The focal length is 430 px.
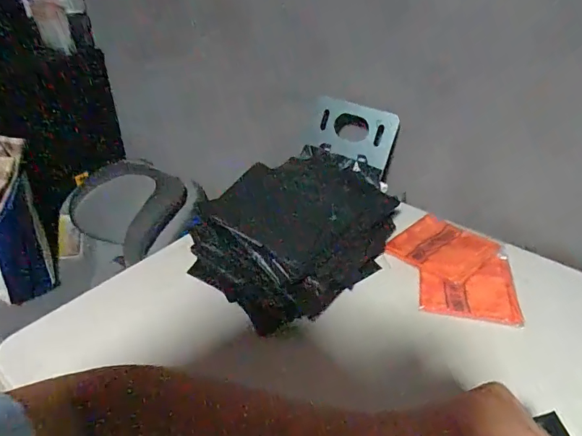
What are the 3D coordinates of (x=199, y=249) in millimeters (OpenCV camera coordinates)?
(-119, 41, 554)

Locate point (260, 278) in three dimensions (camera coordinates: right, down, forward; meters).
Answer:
(-0.037, 0.073, 0.520)

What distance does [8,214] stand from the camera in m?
1.02

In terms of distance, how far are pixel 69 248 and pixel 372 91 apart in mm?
982

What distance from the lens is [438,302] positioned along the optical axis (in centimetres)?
54.7

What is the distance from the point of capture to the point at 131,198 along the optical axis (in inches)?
43.21

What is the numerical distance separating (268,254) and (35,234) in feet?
2.83

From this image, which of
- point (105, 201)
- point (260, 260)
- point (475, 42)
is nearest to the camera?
point (260, 260)

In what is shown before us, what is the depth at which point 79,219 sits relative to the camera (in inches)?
45.64

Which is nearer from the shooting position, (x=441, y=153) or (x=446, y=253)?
(x=446, y=253)

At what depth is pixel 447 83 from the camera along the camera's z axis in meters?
0.63

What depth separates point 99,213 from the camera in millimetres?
1142

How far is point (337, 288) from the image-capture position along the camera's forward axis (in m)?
0.55

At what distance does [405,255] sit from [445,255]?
0.06m

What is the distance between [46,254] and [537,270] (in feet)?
3.87

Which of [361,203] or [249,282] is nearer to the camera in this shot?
[249,282]

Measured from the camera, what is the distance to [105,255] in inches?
48.63

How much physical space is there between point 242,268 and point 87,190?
732mm

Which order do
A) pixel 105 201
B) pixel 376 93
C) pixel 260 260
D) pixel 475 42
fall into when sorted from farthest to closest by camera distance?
pixel 105 201
pixel 376 93
pixel 475 42
pixel 260 260

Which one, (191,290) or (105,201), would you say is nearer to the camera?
(191,290)

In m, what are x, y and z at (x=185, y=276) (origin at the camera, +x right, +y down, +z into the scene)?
(-0.137, 0.076, 0.554)

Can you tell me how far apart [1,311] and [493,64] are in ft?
4.24

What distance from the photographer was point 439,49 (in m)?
0.59
